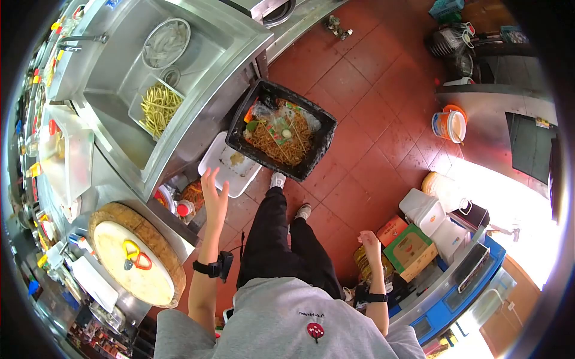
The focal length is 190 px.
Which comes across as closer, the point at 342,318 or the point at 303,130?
the point at 342,318

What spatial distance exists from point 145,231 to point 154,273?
13.8 cm

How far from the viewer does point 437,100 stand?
119.4 cm

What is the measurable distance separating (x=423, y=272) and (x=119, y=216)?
7.540 ft

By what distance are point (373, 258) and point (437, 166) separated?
1717 mm

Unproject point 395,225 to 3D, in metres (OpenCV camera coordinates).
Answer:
(1.000, 0.400, 1.383)

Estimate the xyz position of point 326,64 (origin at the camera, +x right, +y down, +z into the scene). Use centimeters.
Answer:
(29.9, -80.1, 106.9)

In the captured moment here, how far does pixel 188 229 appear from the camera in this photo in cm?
55.0

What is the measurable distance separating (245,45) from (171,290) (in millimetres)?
755

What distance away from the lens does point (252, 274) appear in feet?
1.44

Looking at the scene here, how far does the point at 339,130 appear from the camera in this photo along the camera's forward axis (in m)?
1.21

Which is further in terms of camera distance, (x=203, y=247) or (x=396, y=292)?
(x=396, y=292)

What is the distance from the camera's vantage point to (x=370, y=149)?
50.28 inches

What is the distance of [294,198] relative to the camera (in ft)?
4.61

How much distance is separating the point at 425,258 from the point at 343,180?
36.79 inches

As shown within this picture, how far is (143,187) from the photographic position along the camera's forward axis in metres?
0.46

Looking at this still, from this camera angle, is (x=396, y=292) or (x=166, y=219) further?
(x=396, y=292)

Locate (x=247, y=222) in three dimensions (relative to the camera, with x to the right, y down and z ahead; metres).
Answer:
(-0.270, 0.316, 1.360)

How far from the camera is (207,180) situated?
17.00 inches

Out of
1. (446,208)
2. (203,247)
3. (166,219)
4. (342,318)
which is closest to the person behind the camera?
(342,318)

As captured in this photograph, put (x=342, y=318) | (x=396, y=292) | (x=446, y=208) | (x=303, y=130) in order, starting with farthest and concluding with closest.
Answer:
(x=396, y=292)
(x=446, y=208)
(x=303, y=130)
(x=342, y=318)

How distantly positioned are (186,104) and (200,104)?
5.1cm

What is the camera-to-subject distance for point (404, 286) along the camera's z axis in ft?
5.14
